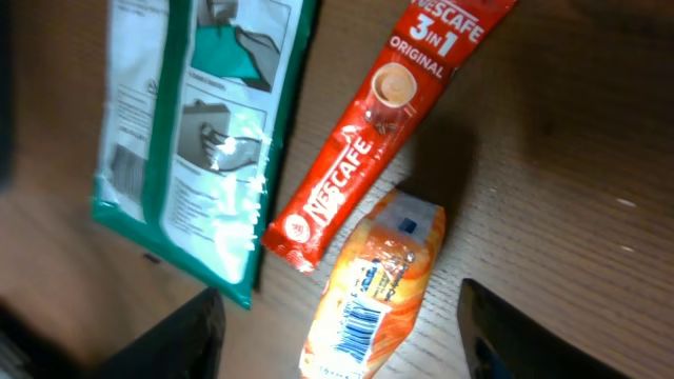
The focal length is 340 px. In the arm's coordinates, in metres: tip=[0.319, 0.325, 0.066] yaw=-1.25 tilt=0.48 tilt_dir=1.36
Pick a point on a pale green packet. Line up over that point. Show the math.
Pale green packet: at (206, 54)
Where the gripper would land: (363, 277)
Offset right in the picture ≈ -0.093 m
Offset up in the picture ≈ 0.084 m
Picture right, in the arm's axes = (cos(yaw), sin(yaw)) = (cos(-1.25), sin(-1.25)) = (0.315, -0.949)
Picture up, in the arm's axes = (-sin(yaw), cos(yaw)) = (0.949, 0.315)
Move = offset right × picture right + offset up × picture up = -0.093 × (0.315, -0.949) + 0.084 × (0.949, 0.315) = (0.050, 0.115) m
Target = tip + move = (0.319, 0.325) + (0.050, 0.115) = (0.369, 0.440) m
Distance to move = √(0.050² + 0.115²) = 0.125 m
Lined up before the move (within 0.02 m)? 0.125 ≥ 0.02, so no
